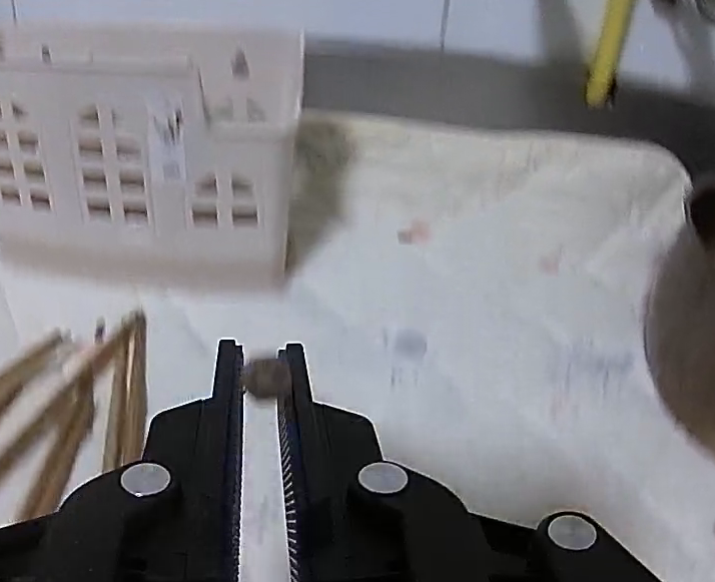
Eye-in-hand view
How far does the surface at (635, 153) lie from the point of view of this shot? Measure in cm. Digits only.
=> 43
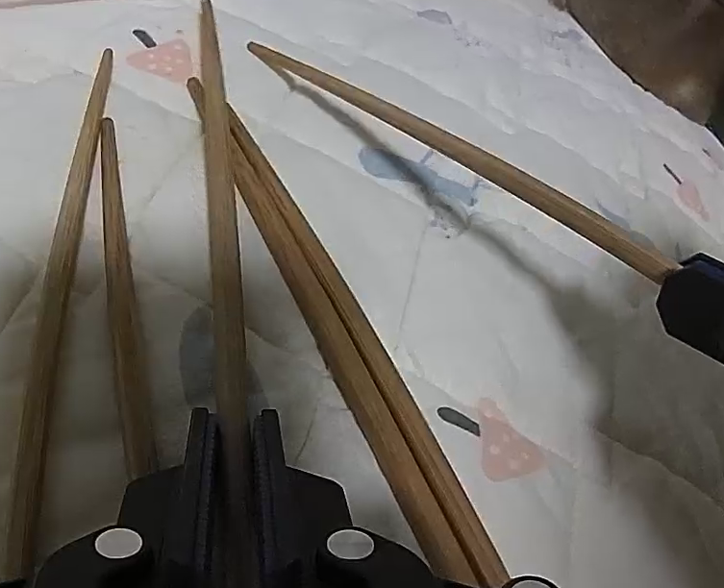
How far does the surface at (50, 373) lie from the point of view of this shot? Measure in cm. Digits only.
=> 12
